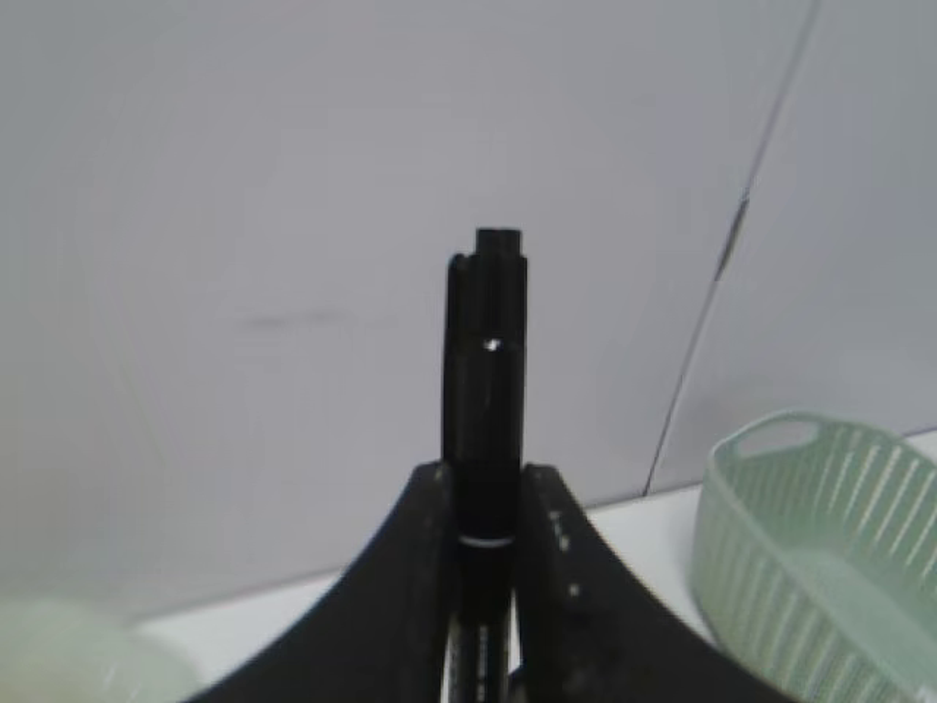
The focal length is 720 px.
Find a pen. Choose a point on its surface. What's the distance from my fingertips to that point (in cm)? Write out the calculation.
Where the fingertips would meet: pixel (485, 537), depth: about 12.0 cm
Pen: pixel (486, 293), depth: about 10.5 cm
Ahead = object depth - fingertip depth = 10.5 - 12.0 = -1.5 cm
Right of the fingertips: about 0.0 cm
Down from the fingertips: about -4.0 cm
Total distance = sqrt(ahead^2 + right^2 + down^2) = sqrt((-1.5)^2 + 0.0^2 + (-4.0)^2) = 4.3 cm
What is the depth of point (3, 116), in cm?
25.4
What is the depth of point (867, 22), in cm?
39.4
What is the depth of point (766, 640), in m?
0.373
